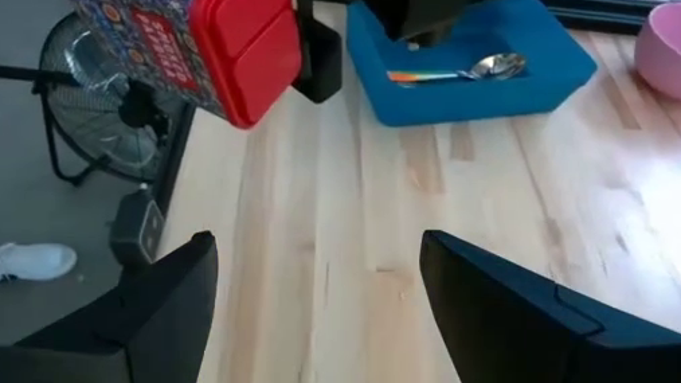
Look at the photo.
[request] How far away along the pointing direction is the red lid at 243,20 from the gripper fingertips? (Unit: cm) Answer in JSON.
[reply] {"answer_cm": 6.9}
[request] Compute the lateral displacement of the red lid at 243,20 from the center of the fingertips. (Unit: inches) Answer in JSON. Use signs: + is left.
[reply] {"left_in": 1.0}
